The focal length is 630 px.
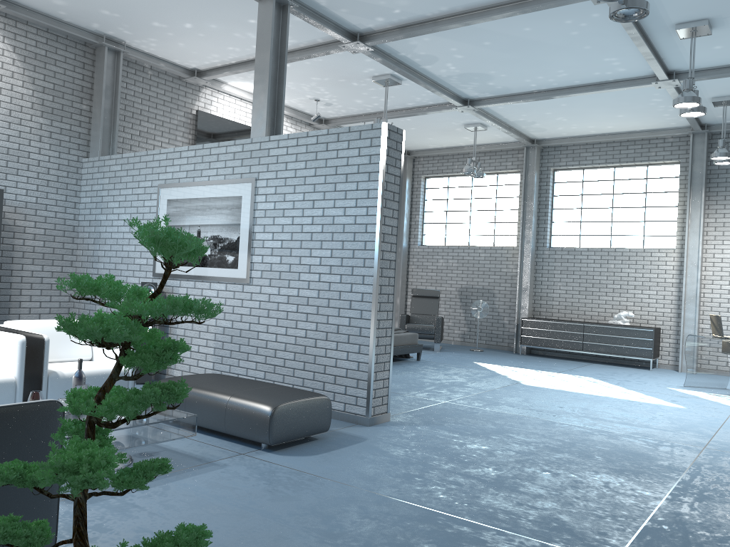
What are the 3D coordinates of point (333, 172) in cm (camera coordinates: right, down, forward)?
(-28, -88, 549)

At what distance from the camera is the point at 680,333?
1046 cm

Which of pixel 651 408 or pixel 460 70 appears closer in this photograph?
pixel 651 408

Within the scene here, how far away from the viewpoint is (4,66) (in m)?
7.03

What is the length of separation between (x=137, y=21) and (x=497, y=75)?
4502mm

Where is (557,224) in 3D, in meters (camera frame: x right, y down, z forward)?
(3.62, -0.92, 11.93)

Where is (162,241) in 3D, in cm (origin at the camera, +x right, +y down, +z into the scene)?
(-58, -9, 183)

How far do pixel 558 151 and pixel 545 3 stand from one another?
20.1 feet

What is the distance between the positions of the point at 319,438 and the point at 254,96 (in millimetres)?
3363

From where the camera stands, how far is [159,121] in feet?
28.5

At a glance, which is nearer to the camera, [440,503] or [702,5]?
[440,503]

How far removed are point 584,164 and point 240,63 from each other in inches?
255

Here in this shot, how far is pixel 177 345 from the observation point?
75.6 inches

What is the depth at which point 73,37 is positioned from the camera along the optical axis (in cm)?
765

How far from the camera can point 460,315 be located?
1279cm

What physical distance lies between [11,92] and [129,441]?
5255 mm

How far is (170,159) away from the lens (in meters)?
6.81

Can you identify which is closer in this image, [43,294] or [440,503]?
[440,503]

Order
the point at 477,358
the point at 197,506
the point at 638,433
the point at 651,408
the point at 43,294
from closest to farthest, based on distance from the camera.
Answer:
the point at 197,506 → the point at 638,433 → the point at 651,408 → the point at 43,294 → the point at 477,358

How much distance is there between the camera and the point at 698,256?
10.2m

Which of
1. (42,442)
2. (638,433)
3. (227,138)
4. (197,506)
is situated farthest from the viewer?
(227,138)

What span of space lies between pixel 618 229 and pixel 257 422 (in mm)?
8963

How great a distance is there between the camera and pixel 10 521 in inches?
61.5
